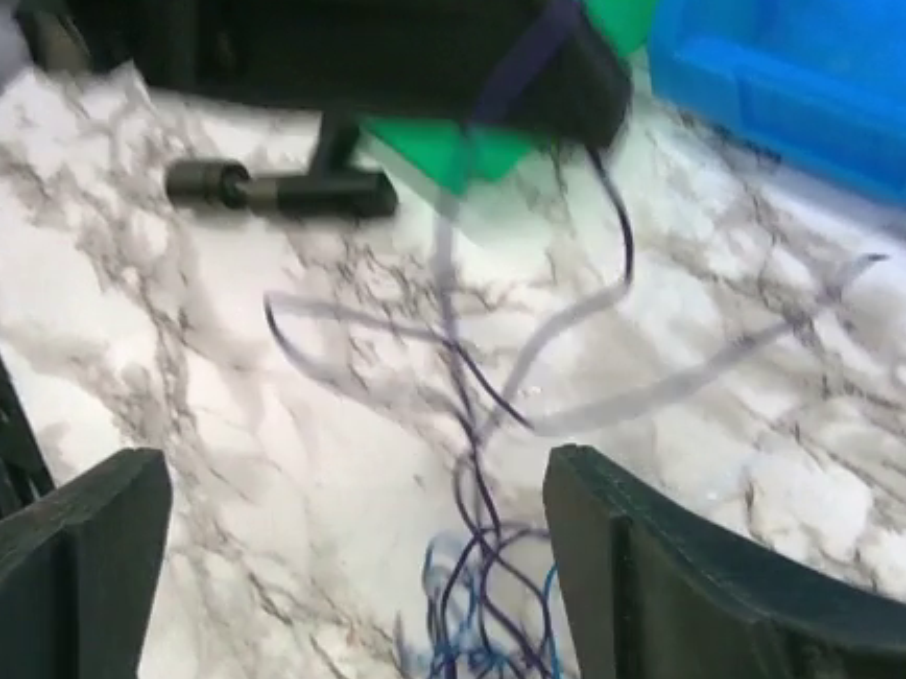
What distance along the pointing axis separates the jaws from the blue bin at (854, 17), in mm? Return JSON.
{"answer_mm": 263}

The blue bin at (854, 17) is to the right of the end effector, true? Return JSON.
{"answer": true}

